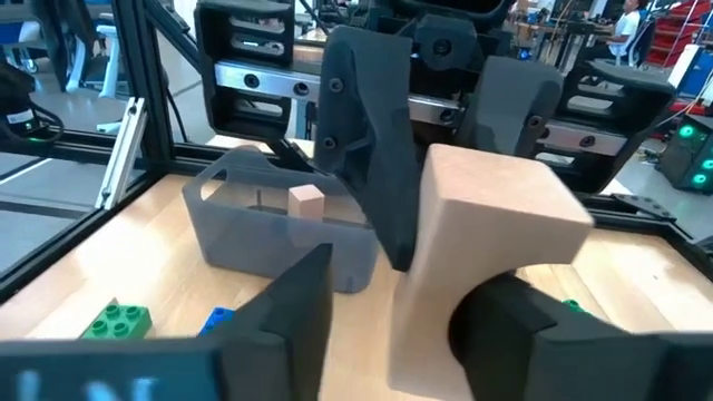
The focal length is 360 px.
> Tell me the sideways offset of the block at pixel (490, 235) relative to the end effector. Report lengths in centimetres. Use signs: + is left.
-1.8
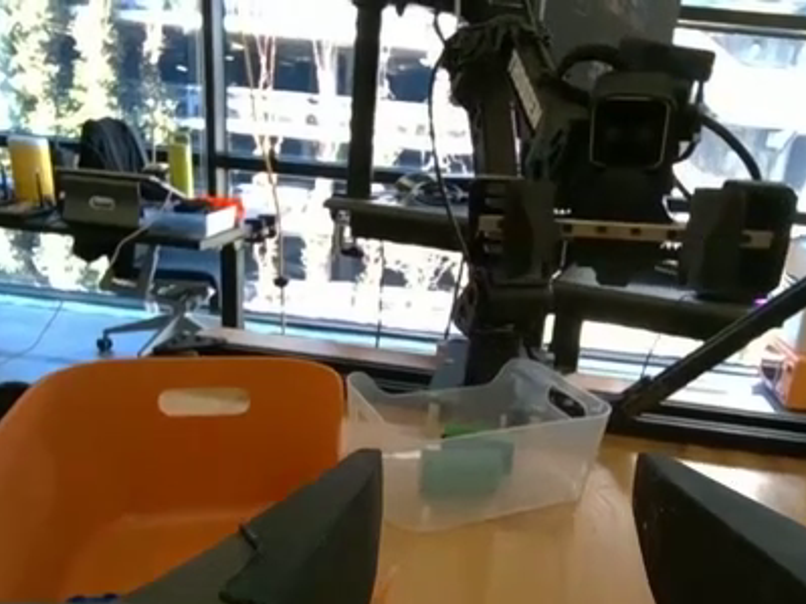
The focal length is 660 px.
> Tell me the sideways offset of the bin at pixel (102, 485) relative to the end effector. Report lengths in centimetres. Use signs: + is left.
25.3
